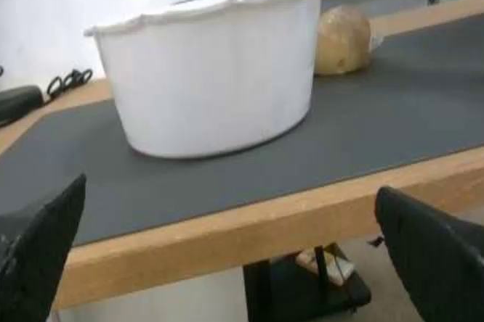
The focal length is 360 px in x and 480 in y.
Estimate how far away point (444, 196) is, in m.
0.236
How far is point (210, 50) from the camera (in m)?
0.263
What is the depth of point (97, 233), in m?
0.251
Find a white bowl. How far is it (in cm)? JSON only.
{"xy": [210, 74], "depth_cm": 27.1}
